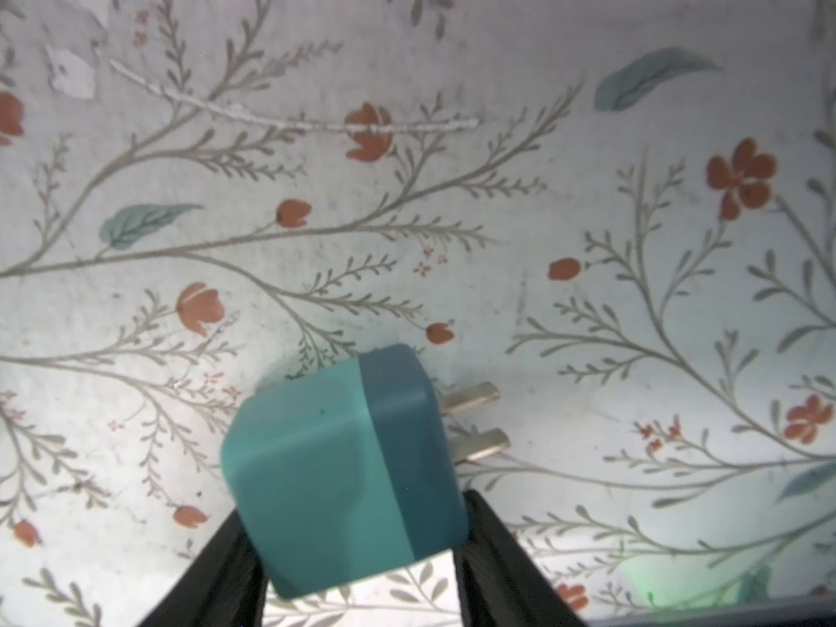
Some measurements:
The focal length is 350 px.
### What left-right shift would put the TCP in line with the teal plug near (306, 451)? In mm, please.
Left: 13 mm

